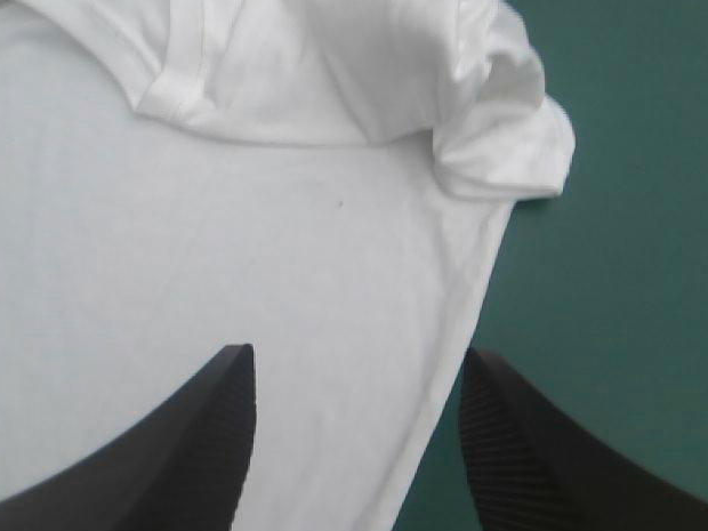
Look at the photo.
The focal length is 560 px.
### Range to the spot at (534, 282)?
11.2 inches

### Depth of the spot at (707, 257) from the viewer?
10.8 inches

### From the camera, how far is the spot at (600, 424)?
10.7 inches

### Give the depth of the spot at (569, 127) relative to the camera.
11.5 inches

